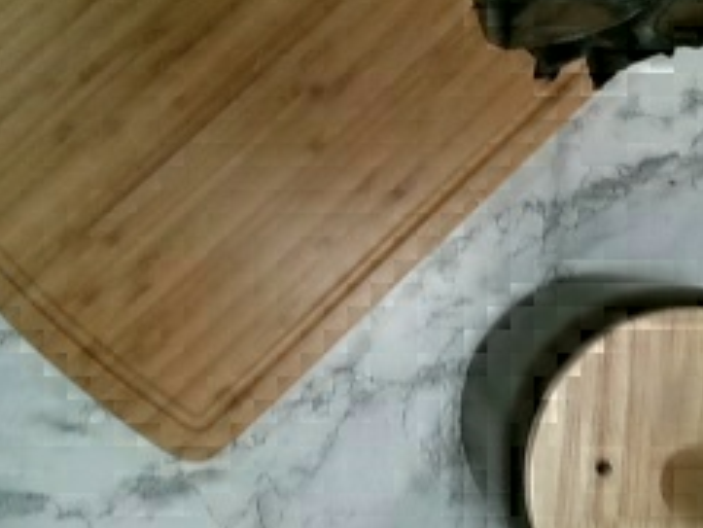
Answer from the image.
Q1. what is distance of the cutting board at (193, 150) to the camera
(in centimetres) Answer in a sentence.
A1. The distance between the lens and the cutting board at (193, 150) is 50.0 centimetres.

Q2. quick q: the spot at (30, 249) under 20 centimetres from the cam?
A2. No.

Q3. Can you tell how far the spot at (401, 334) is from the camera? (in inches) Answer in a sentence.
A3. In this image, the depth of the spot at (401, 334) is roughly 20.5 inches.

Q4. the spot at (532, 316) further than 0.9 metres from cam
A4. No.

